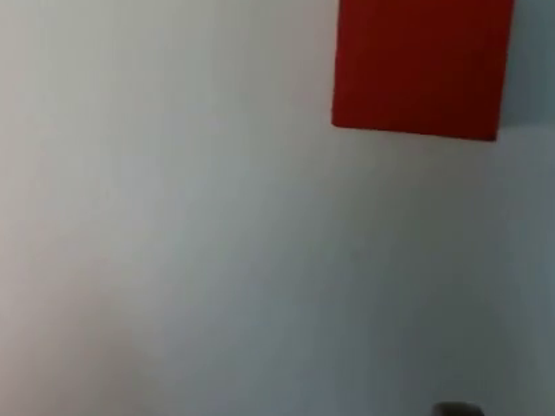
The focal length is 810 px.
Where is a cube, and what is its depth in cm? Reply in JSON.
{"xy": [423, 46], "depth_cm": 23.2}
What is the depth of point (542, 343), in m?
0.29
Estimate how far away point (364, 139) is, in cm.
29.3
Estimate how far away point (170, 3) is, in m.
0.30
